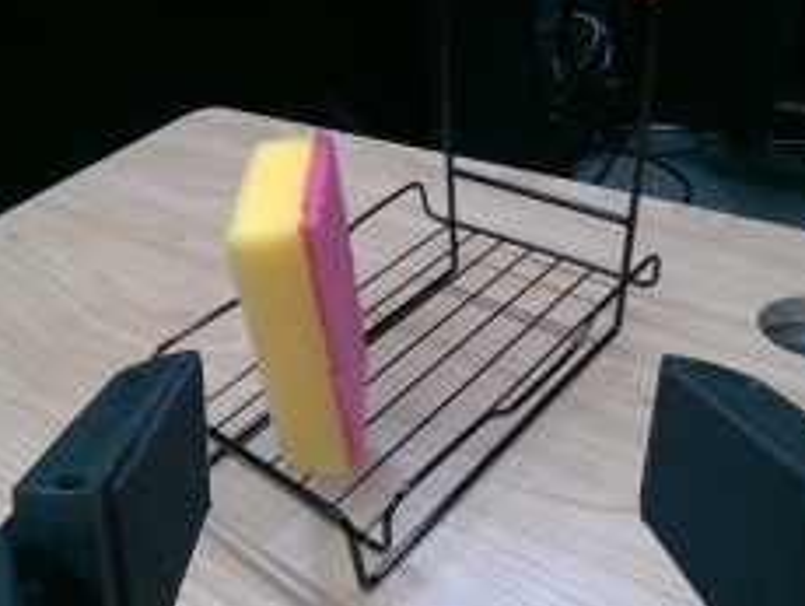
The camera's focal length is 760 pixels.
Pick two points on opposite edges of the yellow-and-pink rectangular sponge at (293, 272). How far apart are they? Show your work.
Actual size ≈ 12.1 cm
Edges: (272, 140), (325, 469)
Size in the image = √((325 − 272)² + (469 − 140)²) = 333 px
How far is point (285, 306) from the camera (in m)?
0.240
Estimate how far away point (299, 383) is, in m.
0.261
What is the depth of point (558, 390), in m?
0.359
